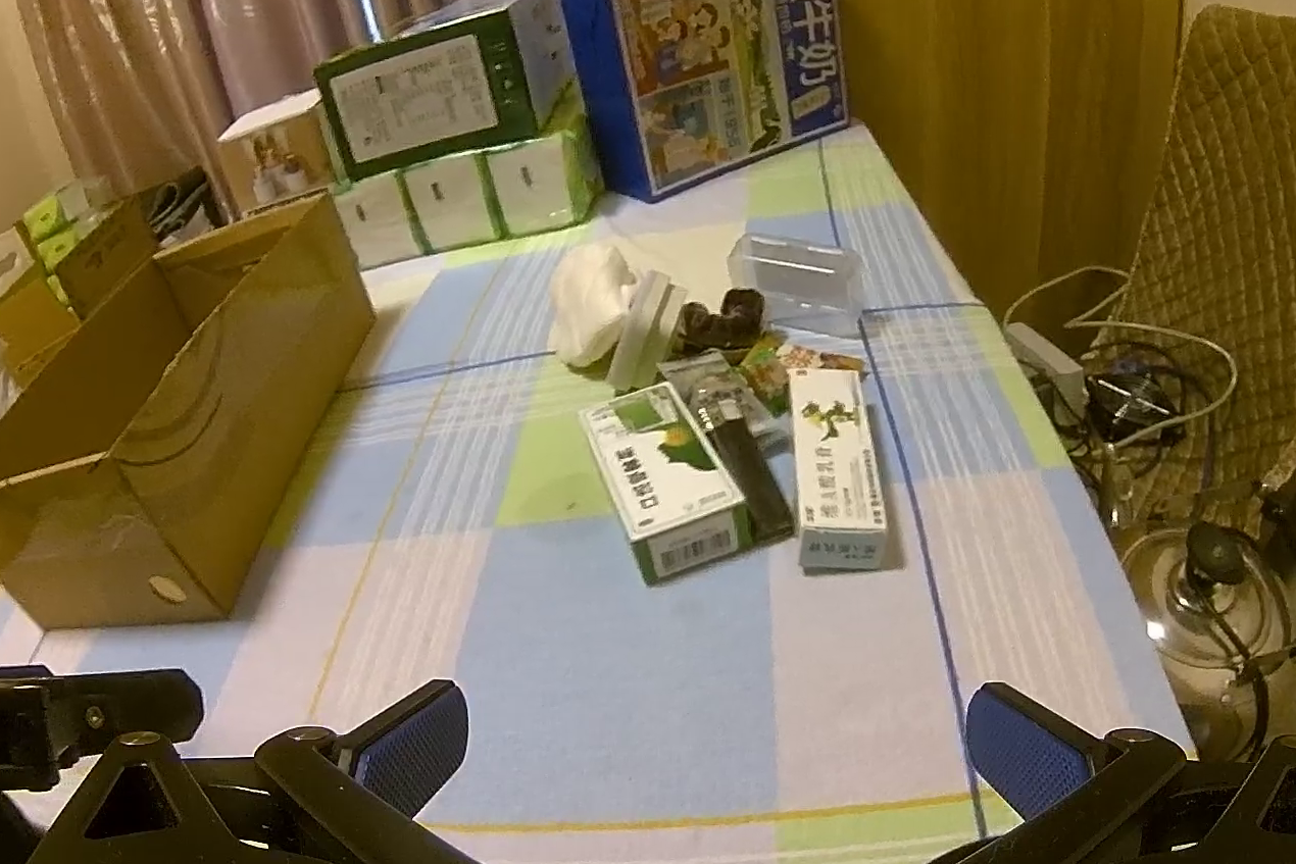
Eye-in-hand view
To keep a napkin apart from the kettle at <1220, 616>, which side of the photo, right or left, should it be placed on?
left
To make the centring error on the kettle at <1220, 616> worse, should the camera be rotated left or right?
left
